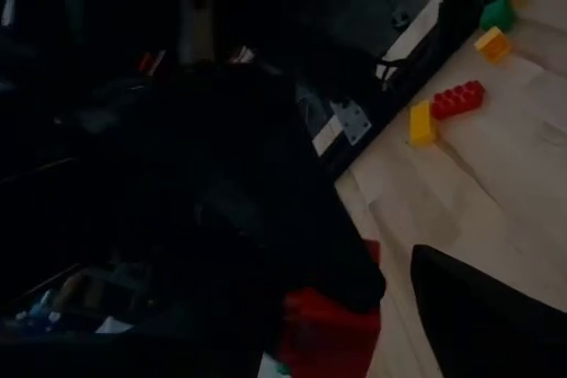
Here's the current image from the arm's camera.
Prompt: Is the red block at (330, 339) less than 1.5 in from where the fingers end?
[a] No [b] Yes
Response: [b]

